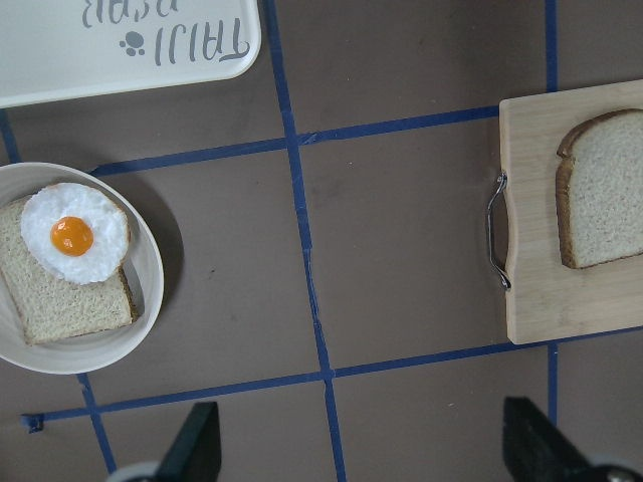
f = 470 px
What is the lateral distance, with direction, from the gripper tips to the bread at column 599, row 175? A rough figure will do. Tell me briefly.
Answer: From here, 0.23 m to the right.
Please estimate how far the bread at column 599, row 175 lies ahead of the gripper tips along its pointing axis. A rough figure will do. Tell me briefly.
Answer: 0.27 m along the approach axis.
If the end effector travels 0.68 m straight along where it's pointed, does it stop short of the plate at column 83, row 353?
Answer: no
How far must I translate sideways so my jaws align with the plate at column 83, row 353? A rough figure will do. Tell me briefly.
Answer: My estimate is 0.24 m to the left.
Using the camera on my hand, how far up or down is the bread at column 599, row 175 from where I point? A rough figure will do. Tell me briefly.
Answer: About 0.09 m up.
